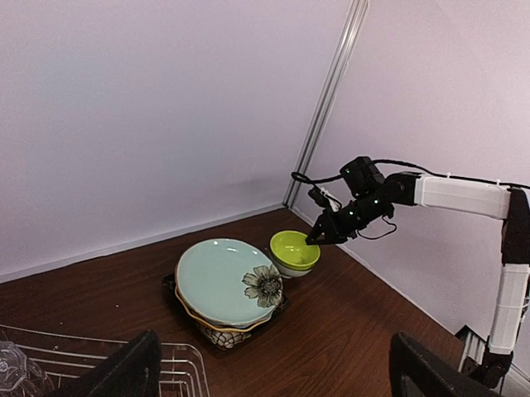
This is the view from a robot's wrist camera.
The fingertips would draw level with the dish rack at column 65, row 356 after a forward move of 4.7 in.
Seen from the hand camera, aiming at the dish rack at column 65, row 356 calls for a shift down.
Counting only the direction the gripper points, the pale teal plate at column 227, row 280 is ahead of the jaw tips by 13.2 in.
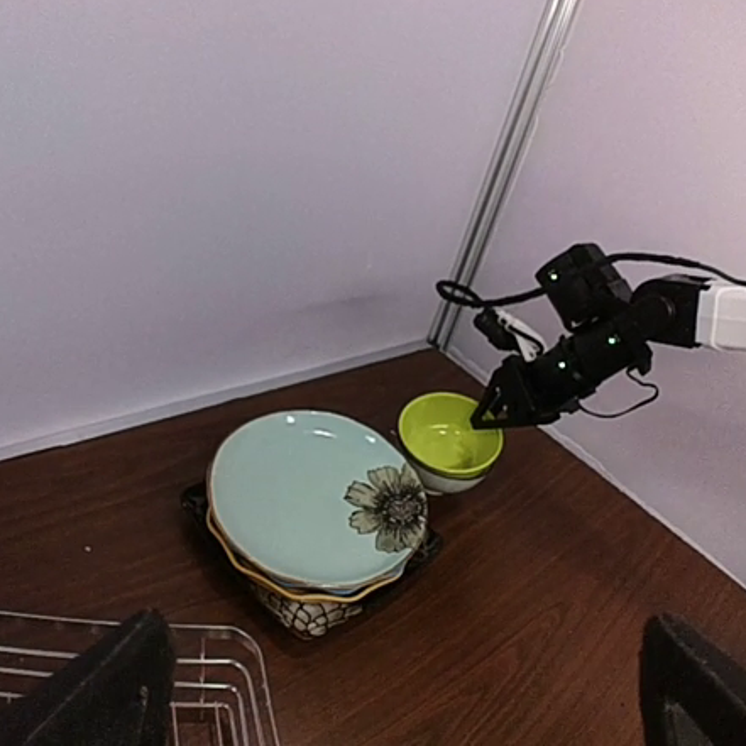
The fingertips would draw level with the pale teal plate at column 315, row 499 after a forward move of 13.2 in.
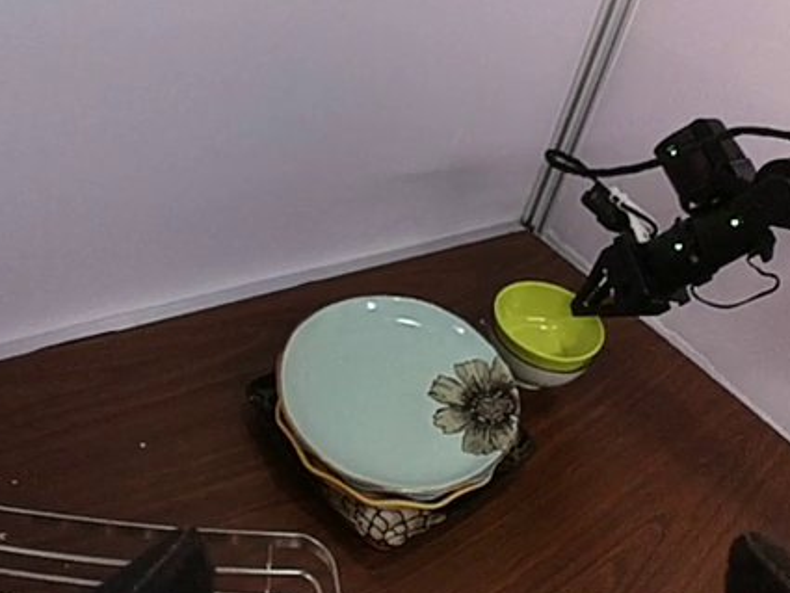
The fingertips would draw level with the dark flower at column 480, row 404 after a forward move of 13.8 in.
